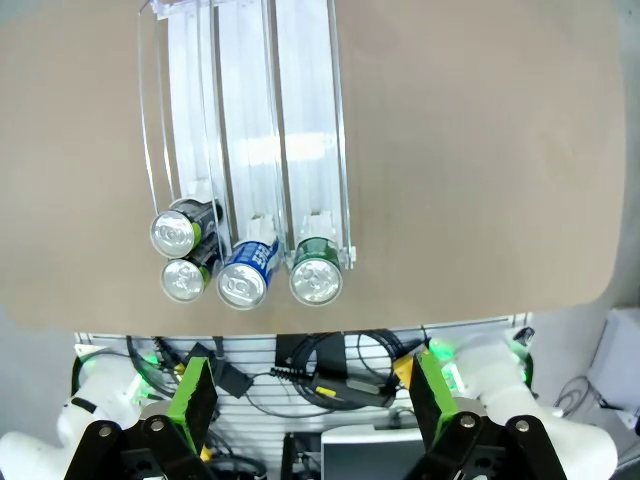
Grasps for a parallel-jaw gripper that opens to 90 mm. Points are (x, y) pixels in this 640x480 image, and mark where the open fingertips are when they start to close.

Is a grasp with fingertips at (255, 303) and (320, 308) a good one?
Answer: No

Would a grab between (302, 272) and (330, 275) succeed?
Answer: No

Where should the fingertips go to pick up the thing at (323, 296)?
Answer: [[283, 268], [350, 273]]

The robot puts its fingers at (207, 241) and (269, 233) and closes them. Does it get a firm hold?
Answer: No

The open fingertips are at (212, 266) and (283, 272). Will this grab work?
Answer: Yes

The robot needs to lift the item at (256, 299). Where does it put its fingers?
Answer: [[215, 266], [279, 267]]

